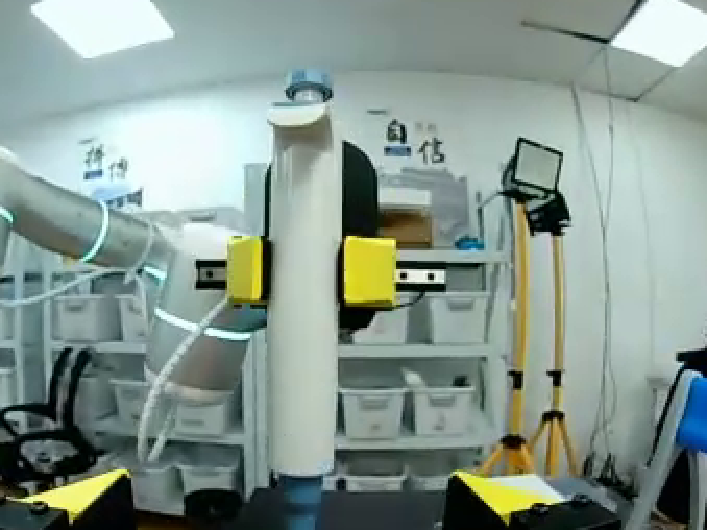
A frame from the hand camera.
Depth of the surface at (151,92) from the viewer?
2.6 meters

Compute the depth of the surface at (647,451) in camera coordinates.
2.3 meters

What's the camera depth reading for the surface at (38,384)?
2.0 meters

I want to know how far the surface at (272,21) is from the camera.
2.1 meters

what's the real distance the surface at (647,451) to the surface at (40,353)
3.9 meters

